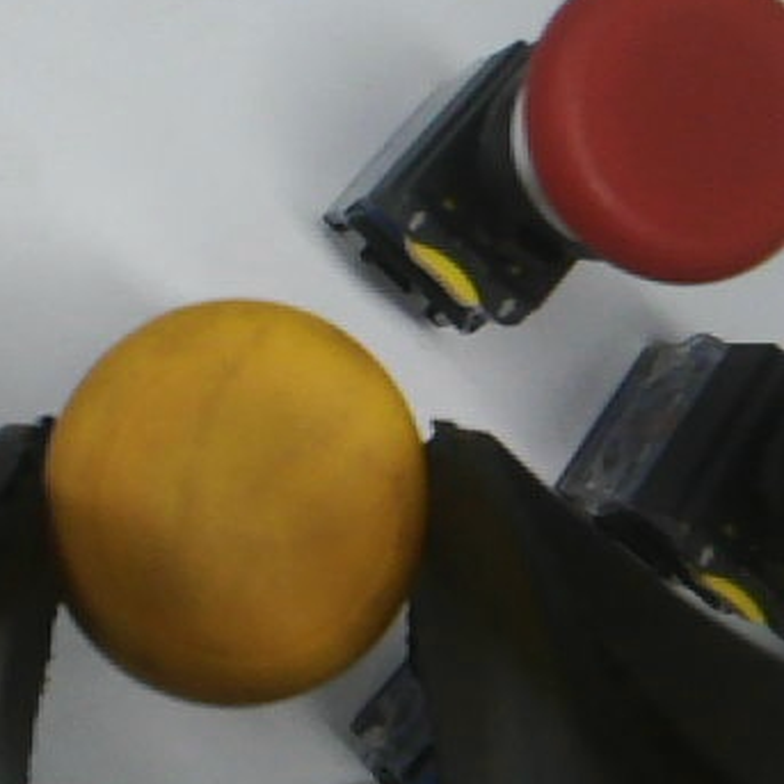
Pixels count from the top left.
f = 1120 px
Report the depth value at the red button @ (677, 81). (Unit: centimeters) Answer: 12.9 cm
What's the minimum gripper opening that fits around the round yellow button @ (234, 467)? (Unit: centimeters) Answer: 3.9 cm
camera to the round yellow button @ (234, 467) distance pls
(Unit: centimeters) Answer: 11.3 cm
